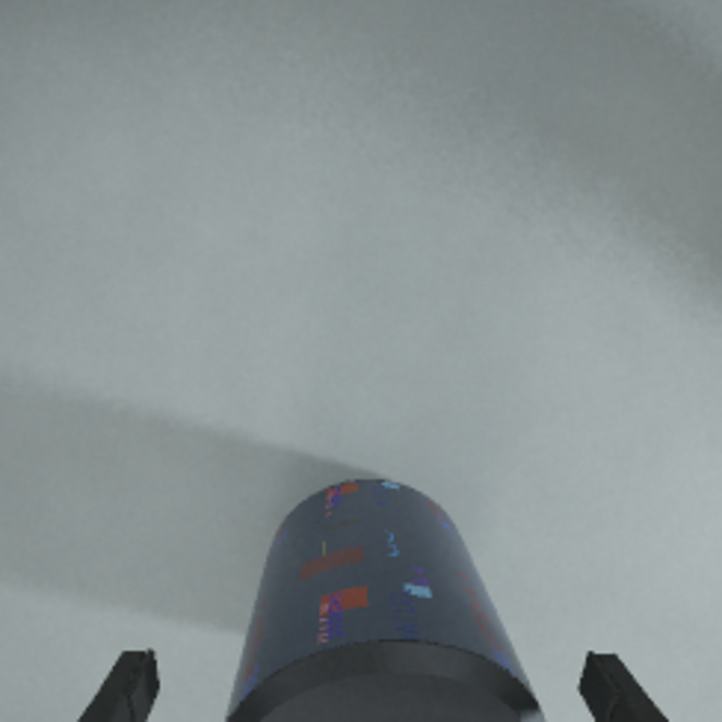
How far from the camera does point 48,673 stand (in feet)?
0.69

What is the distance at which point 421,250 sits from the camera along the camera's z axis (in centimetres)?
19.7

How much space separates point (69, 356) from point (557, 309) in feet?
0.56

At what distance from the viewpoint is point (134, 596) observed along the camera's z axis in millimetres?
207

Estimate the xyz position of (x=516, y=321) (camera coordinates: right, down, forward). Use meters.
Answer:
(0.053, -0.015, 0.201)

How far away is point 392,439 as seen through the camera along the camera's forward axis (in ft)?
0.67

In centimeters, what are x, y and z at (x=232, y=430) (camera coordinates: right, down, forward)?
(-4.4, 2.3, 20.1)

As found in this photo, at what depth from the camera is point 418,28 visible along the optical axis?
18.9 centimetres

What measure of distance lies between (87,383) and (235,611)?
0.10 meters

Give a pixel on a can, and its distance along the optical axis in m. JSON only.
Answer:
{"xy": [377, 693], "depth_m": 0.096}

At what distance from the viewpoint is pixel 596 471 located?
208 mm

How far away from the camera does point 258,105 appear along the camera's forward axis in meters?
0.19

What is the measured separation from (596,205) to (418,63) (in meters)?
0.08

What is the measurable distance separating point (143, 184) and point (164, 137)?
0.02 metres

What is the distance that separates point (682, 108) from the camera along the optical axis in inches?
7.65
